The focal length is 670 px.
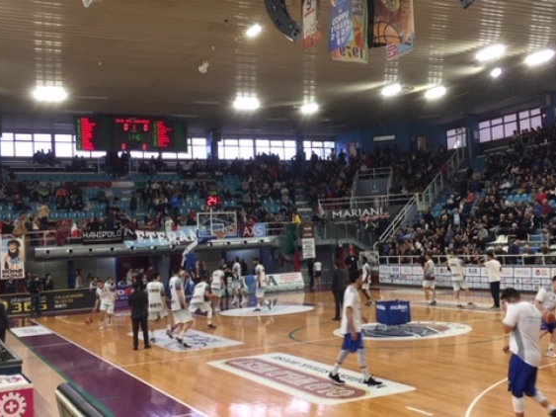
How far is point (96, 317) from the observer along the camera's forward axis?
24356mm

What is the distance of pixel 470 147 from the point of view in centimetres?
4081

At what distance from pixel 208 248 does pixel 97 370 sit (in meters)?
18.3

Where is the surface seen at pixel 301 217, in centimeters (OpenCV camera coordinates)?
(136, 54, 3830)

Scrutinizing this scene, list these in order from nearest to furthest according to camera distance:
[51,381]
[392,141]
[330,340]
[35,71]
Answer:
[51,381]
[330,340]
[35,71]
[392,141]

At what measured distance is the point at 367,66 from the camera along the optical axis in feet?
85.1

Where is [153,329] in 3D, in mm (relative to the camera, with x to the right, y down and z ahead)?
(-3677, 3576, 19761)

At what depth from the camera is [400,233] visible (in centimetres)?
3368

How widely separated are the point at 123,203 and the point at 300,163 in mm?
12823

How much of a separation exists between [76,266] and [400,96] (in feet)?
61.3

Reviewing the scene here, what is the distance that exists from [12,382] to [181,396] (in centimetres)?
316

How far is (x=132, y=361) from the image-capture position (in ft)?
47.0

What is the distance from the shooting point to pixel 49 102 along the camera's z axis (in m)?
31.2

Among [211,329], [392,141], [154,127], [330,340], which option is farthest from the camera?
[392,141]

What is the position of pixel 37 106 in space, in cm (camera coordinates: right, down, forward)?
(-1160, -492, 3226)

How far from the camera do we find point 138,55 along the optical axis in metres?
23.2

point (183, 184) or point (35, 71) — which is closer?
point (35, 71)

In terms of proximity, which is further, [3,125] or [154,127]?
[3,125]

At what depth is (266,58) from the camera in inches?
951

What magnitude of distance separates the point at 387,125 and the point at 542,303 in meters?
32.4

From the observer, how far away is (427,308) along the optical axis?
21.3m

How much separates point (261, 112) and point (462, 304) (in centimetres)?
1818

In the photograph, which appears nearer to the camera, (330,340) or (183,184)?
(330,340)
